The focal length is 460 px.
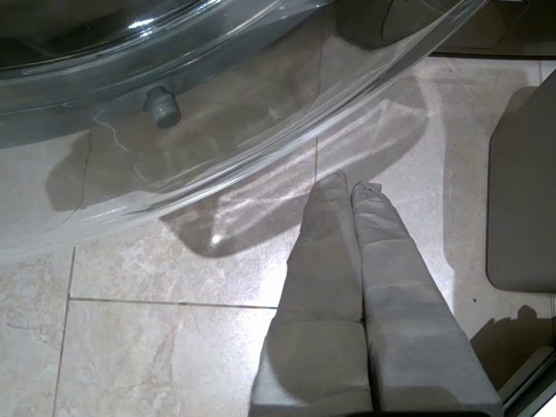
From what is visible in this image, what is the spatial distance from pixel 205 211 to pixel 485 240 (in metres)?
0.40

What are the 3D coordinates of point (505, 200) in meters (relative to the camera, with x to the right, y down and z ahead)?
(0.293, -0.011, 0.570)

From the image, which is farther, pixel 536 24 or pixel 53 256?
pixel 53 256

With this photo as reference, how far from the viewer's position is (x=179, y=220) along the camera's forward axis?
0.67 meters

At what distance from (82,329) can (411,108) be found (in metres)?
0.57

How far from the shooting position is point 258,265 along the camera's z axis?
650 mm

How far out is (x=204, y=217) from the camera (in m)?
0.67

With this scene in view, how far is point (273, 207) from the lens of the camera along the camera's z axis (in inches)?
26.12

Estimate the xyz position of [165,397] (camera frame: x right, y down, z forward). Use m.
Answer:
(-0.151, 0.257, 0.626)

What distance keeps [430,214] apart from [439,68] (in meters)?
0.23

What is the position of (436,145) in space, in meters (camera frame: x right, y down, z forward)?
(0.234, -0.093, 0.663)

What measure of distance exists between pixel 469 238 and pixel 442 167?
0.11m

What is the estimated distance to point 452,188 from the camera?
64.9cm

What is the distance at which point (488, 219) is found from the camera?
24.74 inches

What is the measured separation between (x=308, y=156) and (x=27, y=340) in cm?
47.3

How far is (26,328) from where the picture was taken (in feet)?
2.16

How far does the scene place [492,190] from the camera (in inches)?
24.43

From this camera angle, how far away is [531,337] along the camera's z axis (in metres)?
0.60

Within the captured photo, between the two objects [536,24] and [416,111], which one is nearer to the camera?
[536,24]

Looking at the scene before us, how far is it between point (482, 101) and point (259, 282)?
426 millimetres
